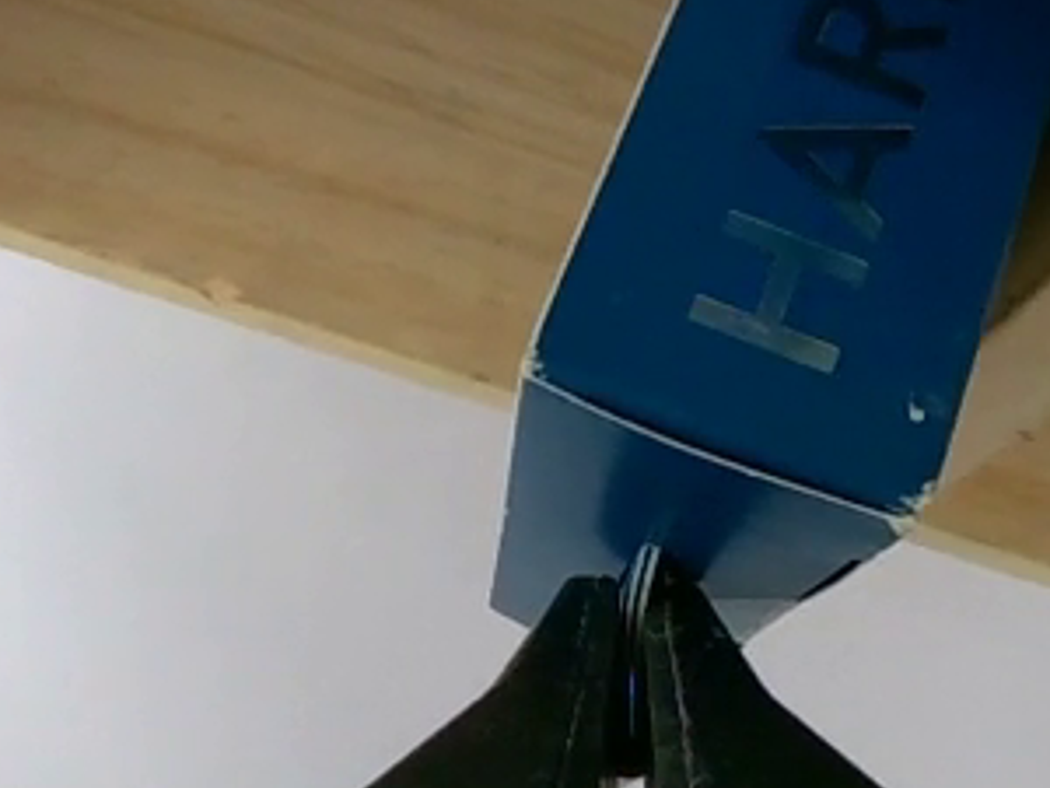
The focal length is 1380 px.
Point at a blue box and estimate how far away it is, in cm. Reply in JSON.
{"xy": [740, 394], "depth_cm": 11.3}
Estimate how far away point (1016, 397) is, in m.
0.16
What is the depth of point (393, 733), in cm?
48.9
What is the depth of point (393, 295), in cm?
23.4
